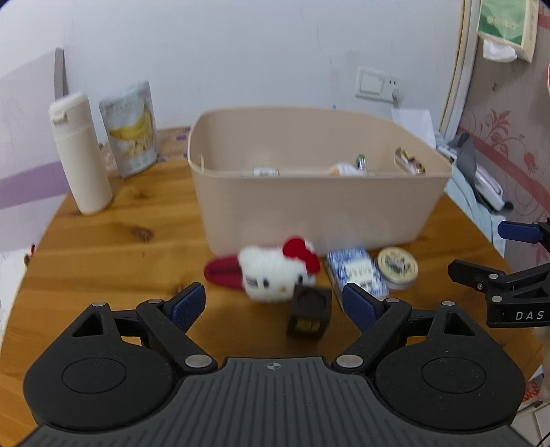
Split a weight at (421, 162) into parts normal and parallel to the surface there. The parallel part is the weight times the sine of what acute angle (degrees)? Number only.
89
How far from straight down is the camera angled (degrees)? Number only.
49
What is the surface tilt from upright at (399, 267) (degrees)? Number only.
88
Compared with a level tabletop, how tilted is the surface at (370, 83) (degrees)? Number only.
88
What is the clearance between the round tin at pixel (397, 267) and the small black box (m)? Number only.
0.079
